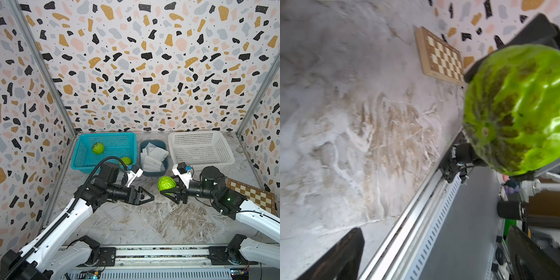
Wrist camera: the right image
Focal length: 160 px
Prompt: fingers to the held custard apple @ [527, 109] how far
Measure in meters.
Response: 0.082 meters.

